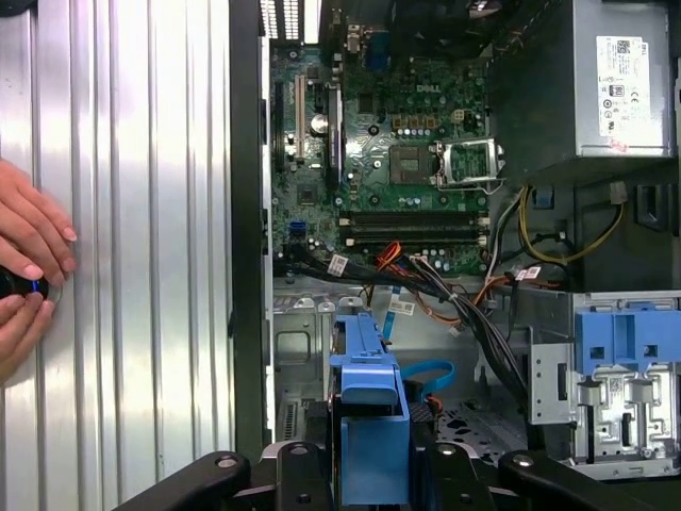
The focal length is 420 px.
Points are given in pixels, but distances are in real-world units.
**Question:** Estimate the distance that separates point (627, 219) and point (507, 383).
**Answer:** Just about 199 millimetres.

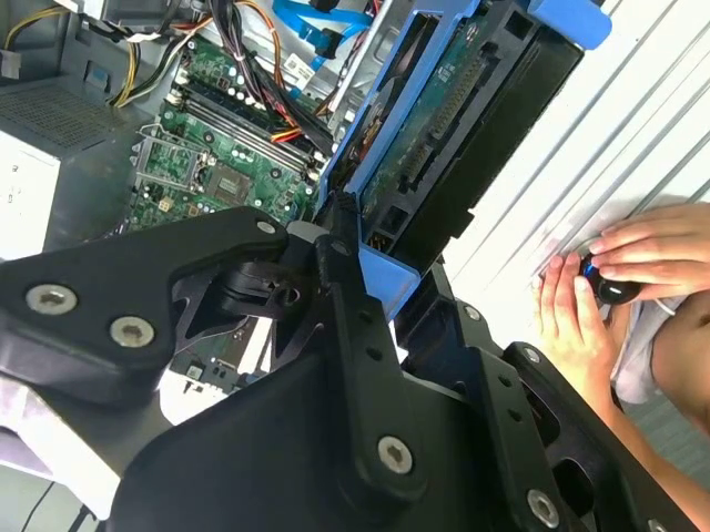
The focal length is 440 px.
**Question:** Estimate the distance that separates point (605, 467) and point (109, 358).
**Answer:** Just about 93 millimetres.

